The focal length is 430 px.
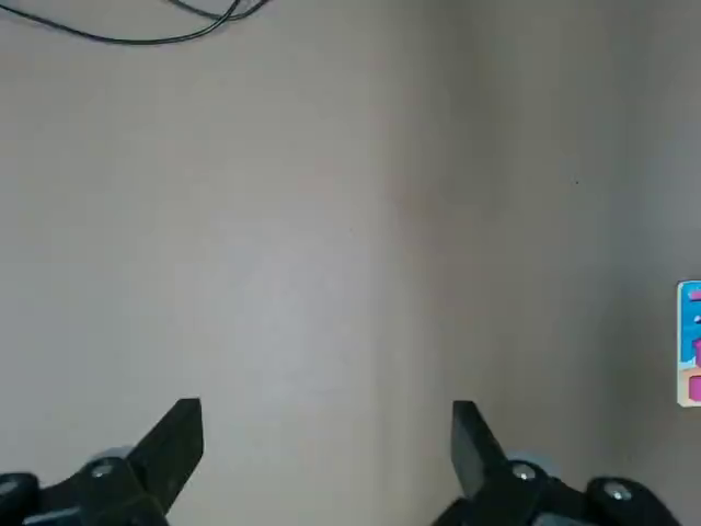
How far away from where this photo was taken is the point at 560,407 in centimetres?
59.1

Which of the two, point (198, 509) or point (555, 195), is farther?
point (198, 509)

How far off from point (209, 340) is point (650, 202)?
2.022ft

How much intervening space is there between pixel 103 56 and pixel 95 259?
0.264 meters

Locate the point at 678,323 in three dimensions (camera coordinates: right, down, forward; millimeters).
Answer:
(441, 74, 570)

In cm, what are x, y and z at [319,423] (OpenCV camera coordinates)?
(-4.7, 22.0, 60.6)

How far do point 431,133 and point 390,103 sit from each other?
6.4 cm

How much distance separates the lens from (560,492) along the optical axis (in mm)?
96

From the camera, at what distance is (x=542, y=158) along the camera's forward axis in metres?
0.544

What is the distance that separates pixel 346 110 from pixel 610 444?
23.18 inches

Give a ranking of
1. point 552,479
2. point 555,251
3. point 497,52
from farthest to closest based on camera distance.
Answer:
point 555,251 → point 497,52 → point 552,479

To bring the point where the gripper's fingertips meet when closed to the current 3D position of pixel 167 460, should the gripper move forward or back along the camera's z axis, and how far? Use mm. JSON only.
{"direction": "back", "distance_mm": 41}

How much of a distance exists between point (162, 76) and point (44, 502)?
0.566 metres

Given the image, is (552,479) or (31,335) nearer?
(552,479)

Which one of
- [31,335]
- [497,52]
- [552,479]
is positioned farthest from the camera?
[31,335]

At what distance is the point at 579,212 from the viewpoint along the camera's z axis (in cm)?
55.2

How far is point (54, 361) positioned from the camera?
1.970 ft

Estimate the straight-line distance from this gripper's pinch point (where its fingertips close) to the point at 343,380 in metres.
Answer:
0.451

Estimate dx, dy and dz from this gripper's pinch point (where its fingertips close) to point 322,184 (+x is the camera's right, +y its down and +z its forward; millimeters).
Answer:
(-31, -161, 400)

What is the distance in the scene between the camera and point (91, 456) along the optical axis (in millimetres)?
620

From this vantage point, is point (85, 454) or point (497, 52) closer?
point (497, 52)

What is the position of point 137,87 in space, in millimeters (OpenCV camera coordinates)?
(-278, -235, 544)

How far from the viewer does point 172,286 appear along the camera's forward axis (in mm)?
581

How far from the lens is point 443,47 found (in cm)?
52.7

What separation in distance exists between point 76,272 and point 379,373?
441 millimetres

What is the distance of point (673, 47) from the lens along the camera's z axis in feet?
1.709

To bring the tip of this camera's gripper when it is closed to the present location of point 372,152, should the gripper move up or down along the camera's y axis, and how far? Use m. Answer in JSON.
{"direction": "up", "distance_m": 0.201}
